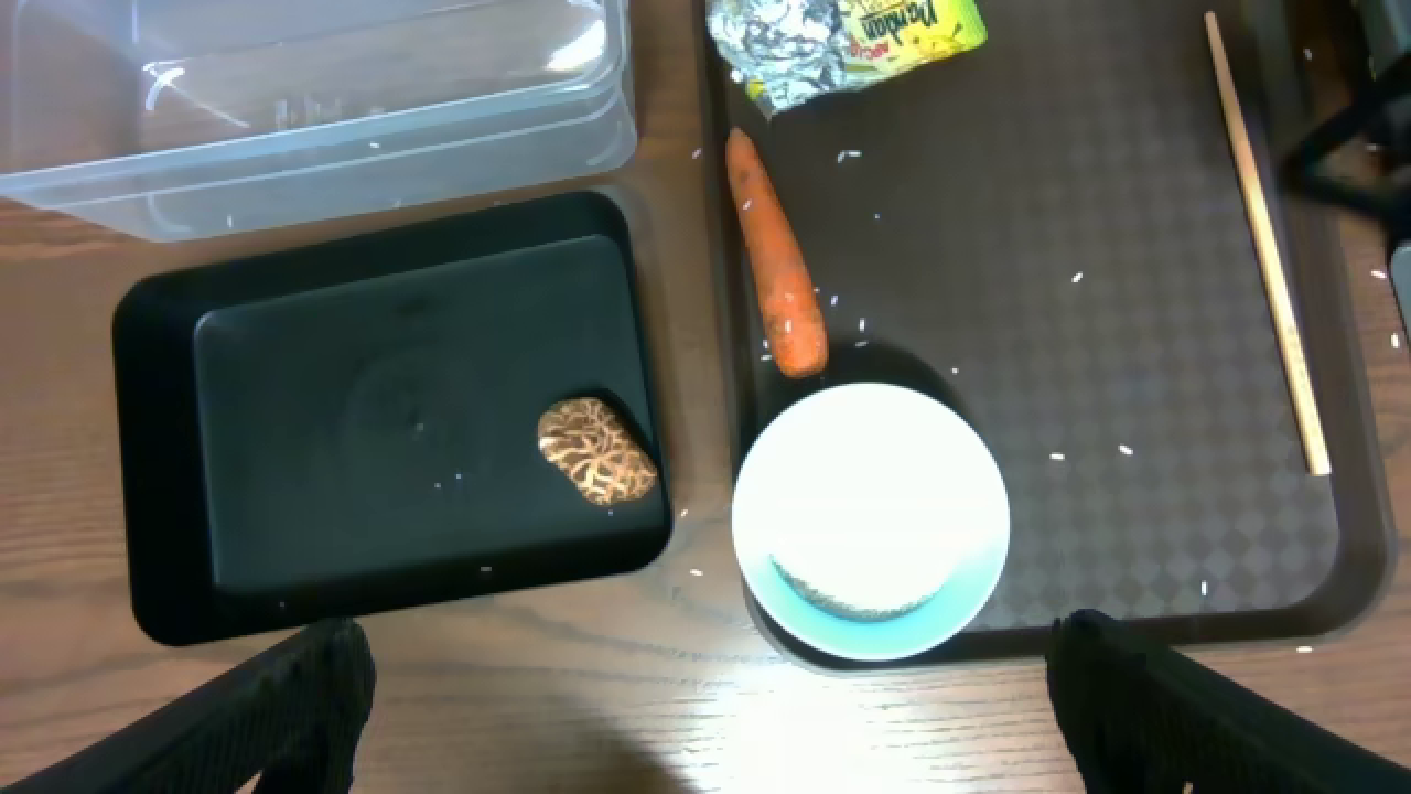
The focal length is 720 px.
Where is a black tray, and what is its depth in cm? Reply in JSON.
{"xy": [265, 508], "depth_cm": 38.4}
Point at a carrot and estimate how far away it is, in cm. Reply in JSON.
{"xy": [777, 254], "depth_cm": 35.2}
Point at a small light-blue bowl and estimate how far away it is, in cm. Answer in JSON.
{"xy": [871, 519], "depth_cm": 34.6}
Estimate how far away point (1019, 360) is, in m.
0.359
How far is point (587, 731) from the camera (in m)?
0.360
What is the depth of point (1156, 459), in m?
0.348
